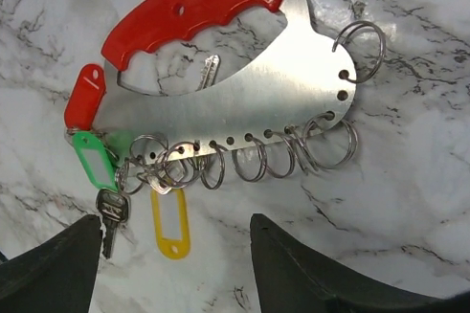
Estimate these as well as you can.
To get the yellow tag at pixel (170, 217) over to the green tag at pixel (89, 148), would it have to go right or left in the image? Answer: left
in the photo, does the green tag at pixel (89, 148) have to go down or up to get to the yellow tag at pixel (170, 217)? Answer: down
